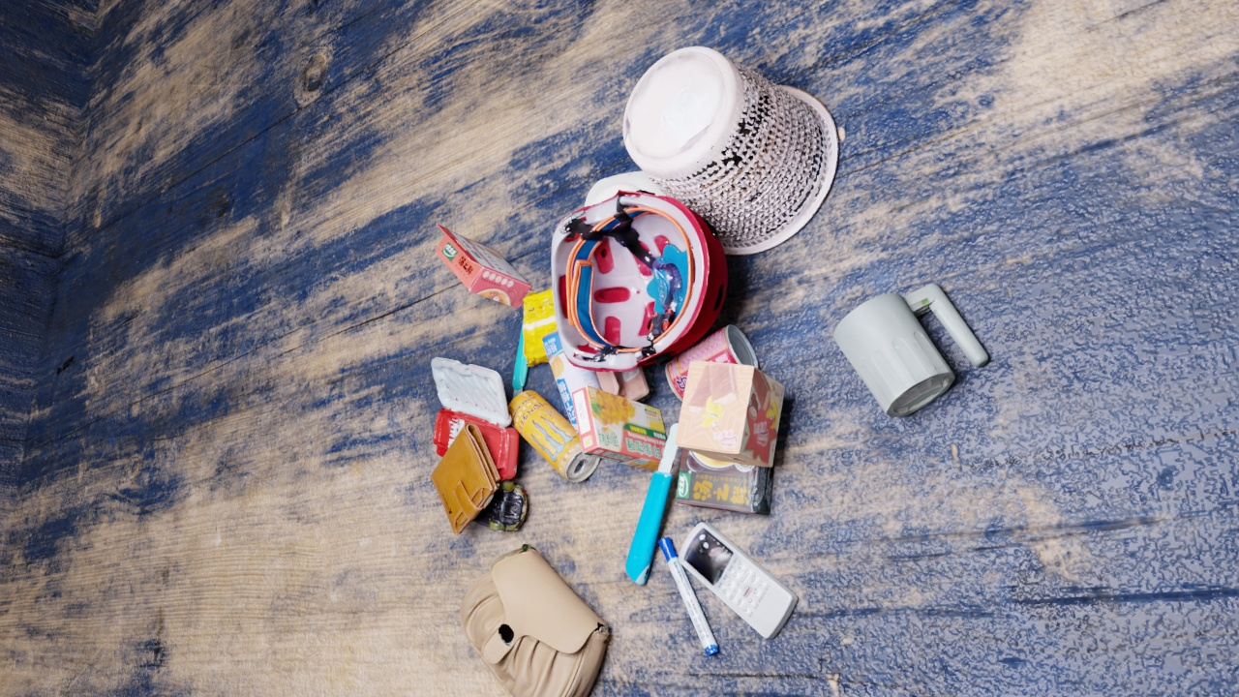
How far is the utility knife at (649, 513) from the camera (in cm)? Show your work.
Edges: (675, 422), (633, 581)
Real size parallel to the image plane ≈ 19.8 cm
Size in pixels = √((675 − 633)² + (581 − 422)²) = 164 px
Focal length ≈ 890 px
Distance = focal length × real size ÷ size in pixels = 890 × 19.8 ÷ 164 = 107.5 cm
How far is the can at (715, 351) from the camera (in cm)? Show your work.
Edges: (666, 377), (750, 342)
Real size parallel to the image plane ≈ 10.9 cm
Size in pixels = √((750 − 666)² + (377 − 342)²) = 91 px
Distance = focal length × real size ÷ size in pixels = 890 × 10.9 ÷ 91 = 106.6 cm
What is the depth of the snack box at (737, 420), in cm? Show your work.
Edges: (682, 401), (780, 418)
Real size parallel to the image plane ≈ 10.8 cm
Size in pixels = √((780 − 682)² + (418 − 401)²) = 99 px
Distance = focal length × real size ÷ size in pixels = 890 × 10.8 ÷ 99 = 97.1 cm
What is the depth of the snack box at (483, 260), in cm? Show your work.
Edges: (436, 248), (527, 293)
Real size parallel to the image plane ≈ 15.1 cm
Size in pixels = √((527 − 436)² + (293 − 248)²) = 102 px
Distance = focal length × real size ÷ size in pixels = 890 × 15.1 ÷ 102 = 131.8 cm
